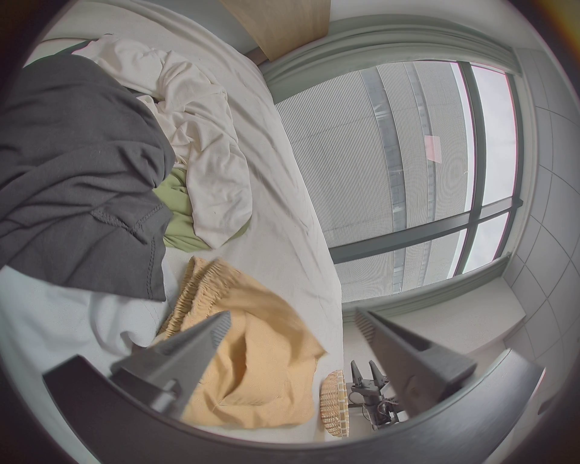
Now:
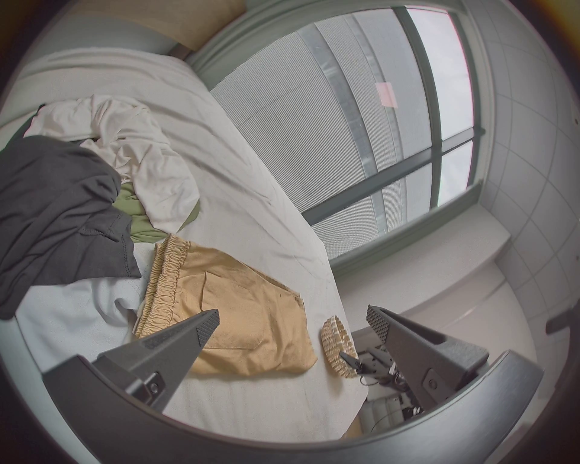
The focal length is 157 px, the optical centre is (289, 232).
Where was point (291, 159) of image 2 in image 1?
[333, 193]
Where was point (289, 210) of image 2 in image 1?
[320, 244]
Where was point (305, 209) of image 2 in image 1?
[330, 246]
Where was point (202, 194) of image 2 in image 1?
[254, 208]
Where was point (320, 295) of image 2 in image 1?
[328, 341]
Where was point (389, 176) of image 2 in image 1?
[419, 235]
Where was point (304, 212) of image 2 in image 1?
[329, 248]
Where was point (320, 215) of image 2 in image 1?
[341, 257]
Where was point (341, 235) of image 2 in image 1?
[358, 281]
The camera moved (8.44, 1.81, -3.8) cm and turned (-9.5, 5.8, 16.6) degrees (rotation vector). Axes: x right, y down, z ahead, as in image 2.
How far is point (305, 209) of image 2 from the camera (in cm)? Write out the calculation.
Same point in image 1: (330, 246)
Lens distortion: small
Corrected for the turn = (330, 246) rotated by (9.5, -5.8, -16.6) degrees = (312, 210)
Disparity in x = 312 - 305 = 7 px, too small to triangulate
Depth by eye ~ 152.0 cm
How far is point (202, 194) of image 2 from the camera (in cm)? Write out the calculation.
Same point in image 1: (254, 208)
Lens distortion: too large to triangulate
Depth by eye ~ 34.3 cm
